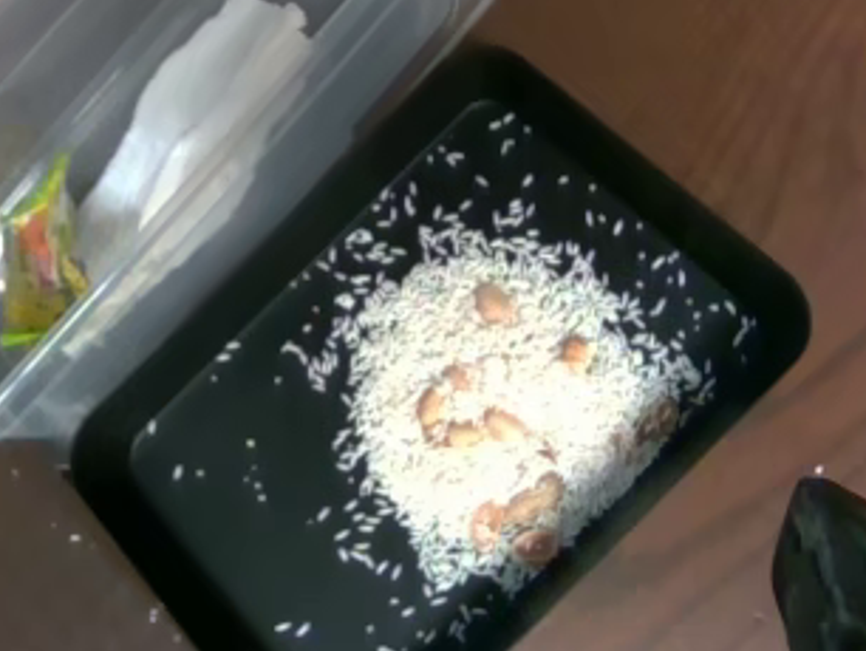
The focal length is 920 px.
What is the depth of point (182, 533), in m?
0.418
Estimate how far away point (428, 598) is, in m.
0.385
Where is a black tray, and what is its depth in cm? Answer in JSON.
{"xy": [216, 411], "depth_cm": 42.9}
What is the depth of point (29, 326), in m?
0.377
